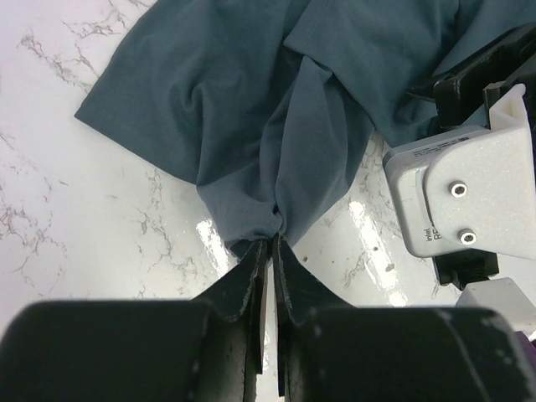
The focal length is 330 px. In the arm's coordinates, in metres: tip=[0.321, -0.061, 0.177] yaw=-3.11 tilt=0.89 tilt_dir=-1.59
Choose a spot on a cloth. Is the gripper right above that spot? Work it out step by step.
Cloth: at (257, 100)
Spot straight below the gripper: (262, 223)
Error right in the image ≈ -0.004 m
Error up in the image ≈ 0.112 m
Image right, in the arm's axes = (cos(yaw), sin(yaw)) = (cos(-3.11), sin(-3.11)) = (-1.000, -0.032)
Image up, in the arm's axes = (-sin(yaw), cos(yaw)) = (0.032, -1.000)
Move = error right × image right + error up × image up = -0.004 × (-1.000, -0.032) + 0.112 × (0.032, -1.000) = (0.008, -0.112) m
Target = tip + move = (0.321, -0.061) + (0.008, -0.112) = (0.329, -0.173) m
Length of the move = √(0.008² + (-0.112)²) = 0.112 m
Lined up (within 0.02 m)? 0.112 ≥ 0.02, so no
